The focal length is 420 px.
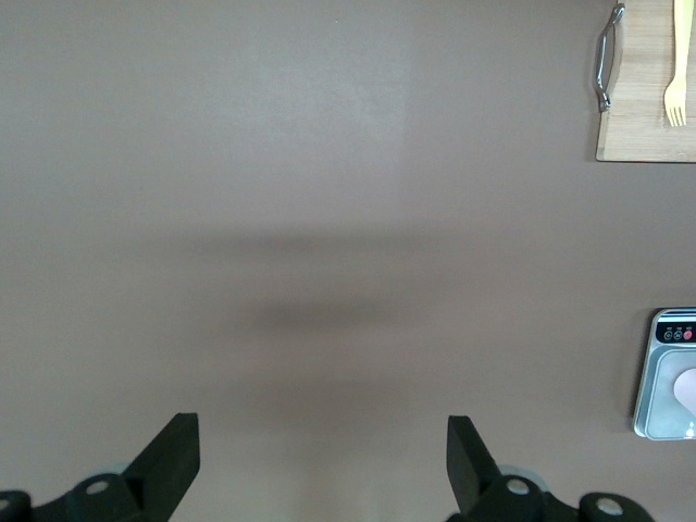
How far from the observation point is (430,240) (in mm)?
550

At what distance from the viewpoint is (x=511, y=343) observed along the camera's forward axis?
1.951 feet

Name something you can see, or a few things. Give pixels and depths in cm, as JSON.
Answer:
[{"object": "wooden cutting board", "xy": [642, 109], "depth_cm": 52.0}, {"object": "yellow fork", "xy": [679, 65], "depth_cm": 50.6}]

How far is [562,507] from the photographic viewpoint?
0.344ft

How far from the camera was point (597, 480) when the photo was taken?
26.21 inches

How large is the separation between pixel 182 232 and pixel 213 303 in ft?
0.328

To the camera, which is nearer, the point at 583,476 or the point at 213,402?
the point at 213,402

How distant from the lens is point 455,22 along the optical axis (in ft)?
1.599

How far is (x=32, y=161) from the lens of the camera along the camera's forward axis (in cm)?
49.1

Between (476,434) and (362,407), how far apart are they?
492 mm

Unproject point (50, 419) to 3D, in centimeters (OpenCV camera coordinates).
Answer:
(-41.2, 21.0, 57.2)

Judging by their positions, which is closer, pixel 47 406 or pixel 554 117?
pixel 554 117

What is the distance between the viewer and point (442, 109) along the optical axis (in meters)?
0.510

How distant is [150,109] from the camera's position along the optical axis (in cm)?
48.7

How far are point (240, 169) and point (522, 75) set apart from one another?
360mm

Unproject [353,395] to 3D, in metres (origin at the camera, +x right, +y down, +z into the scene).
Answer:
(0.004, 0.183, 0.596)

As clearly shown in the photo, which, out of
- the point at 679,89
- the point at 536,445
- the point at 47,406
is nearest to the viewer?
the point at 679,89

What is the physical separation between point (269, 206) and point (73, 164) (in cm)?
23.4
